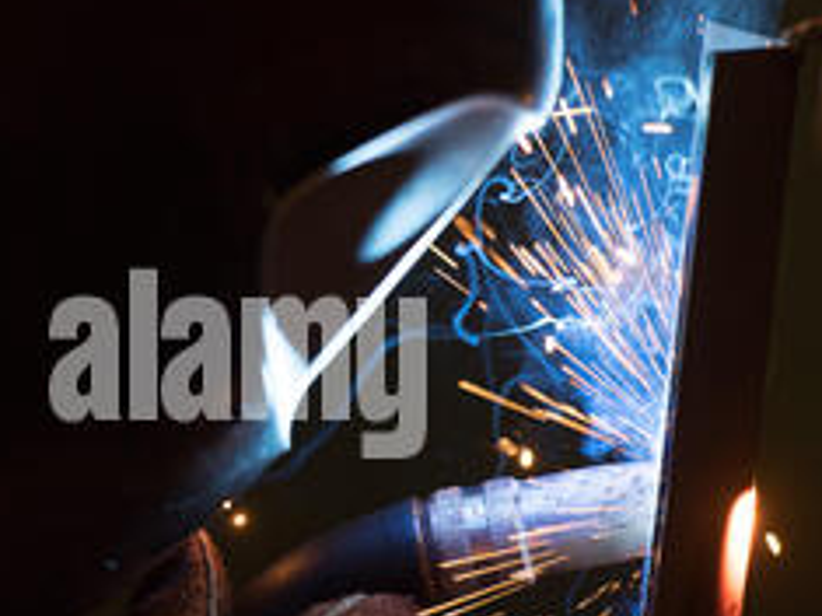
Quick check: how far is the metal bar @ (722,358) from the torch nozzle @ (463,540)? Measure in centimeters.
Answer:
14.3cm
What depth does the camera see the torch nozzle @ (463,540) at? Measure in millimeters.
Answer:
566mm
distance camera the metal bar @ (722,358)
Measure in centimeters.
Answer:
44.4cm
